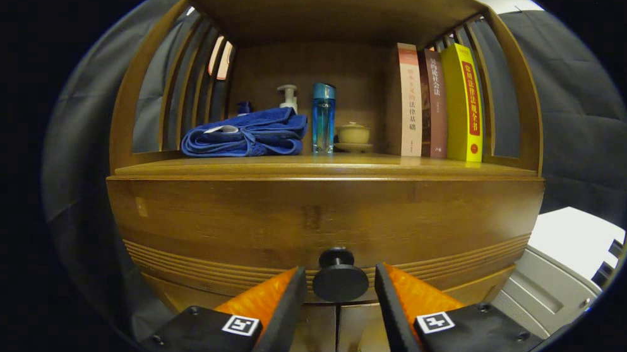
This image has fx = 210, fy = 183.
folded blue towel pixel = [245, 134]
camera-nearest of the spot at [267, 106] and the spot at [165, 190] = the spot at [165, 190]
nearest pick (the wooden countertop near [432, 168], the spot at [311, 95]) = the wooden countertop near [432, 168]
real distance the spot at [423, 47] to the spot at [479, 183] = 584 millimetres
